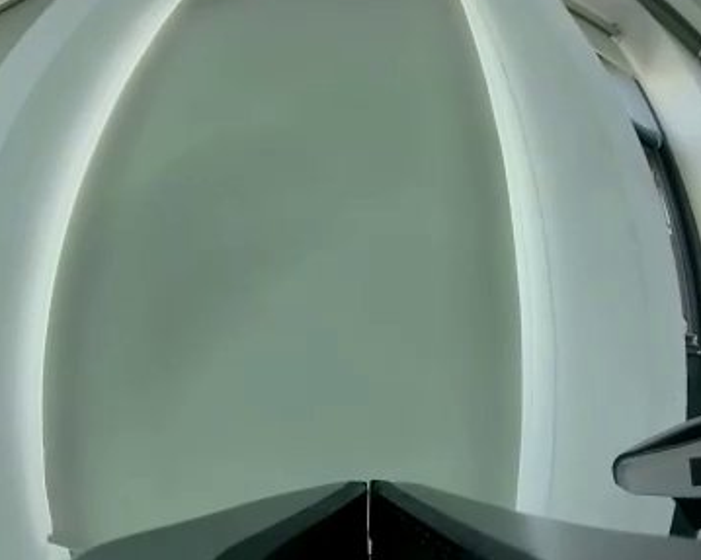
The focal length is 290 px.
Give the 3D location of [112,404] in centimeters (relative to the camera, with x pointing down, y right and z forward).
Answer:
(17.7, -38.0, 36.8)

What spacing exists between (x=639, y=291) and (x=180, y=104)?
2.680 ft

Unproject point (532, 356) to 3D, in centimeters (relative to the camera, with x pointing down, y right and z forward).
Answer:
(11.6, 29.8, 42.1)

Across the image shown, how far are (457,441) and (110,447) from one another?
1.828 ft

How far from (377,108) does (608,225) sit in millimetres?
445

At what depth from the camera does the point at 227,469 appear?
357 mm

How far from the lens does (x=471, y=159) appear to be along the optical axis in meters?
0.54

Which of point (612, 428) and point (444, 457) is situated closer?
point (612, 428)

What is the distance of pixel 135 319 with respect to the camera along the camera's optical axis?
0.41m

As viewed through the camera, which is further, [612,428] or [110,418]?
[110,418]

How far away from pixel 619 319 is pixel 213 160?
0.66 meters

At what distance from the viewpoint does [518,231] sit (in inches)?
19.35

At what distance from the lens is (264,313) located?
0.42 metres

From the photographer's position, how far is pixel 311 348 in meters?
0.41

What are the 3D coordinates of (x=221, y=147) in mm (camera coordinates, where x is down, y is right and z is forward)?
(-241, -226, 503)

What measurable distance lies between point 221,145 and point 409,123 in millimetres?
342

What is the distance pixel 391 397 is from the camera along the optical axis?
40.3cm

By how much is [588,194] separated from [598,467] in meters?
0.39

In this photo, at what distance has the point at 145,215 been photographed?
458mm

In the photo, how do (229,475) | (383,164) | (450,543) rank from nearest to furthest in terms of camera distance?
(450,543) → (229,475) → (383,164)

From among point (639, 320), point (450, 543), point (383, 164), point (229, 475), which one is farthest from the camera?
point (383, 164)

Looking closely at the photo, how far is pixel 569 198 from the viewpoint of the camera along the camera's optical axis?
39.0 cm
